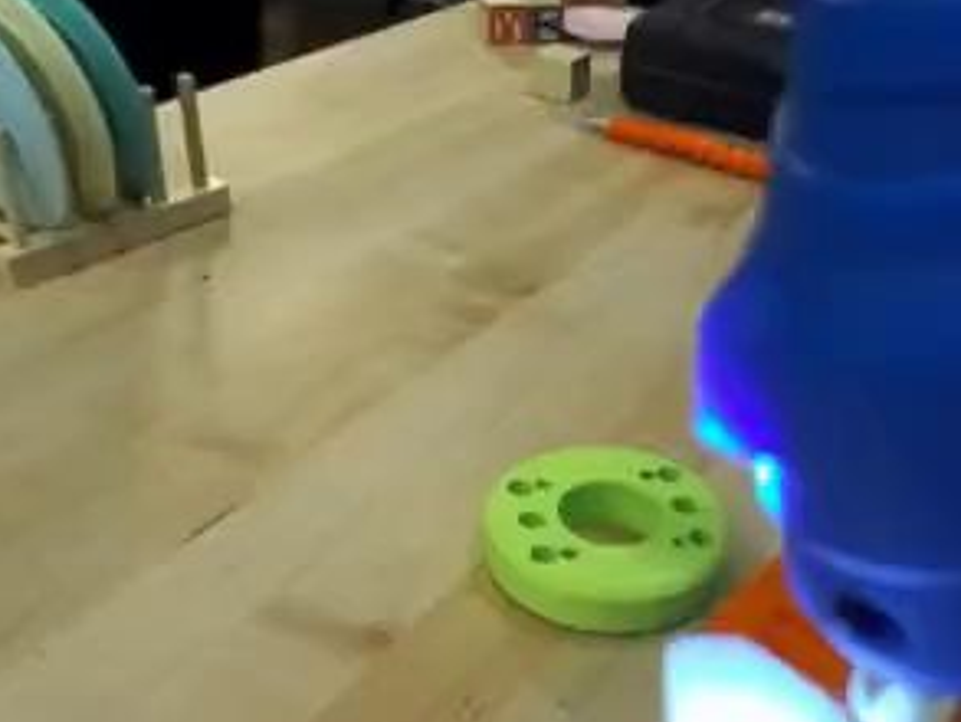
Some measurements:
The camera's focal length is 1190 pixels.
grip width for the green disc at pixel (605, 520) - 8.6 centimeters
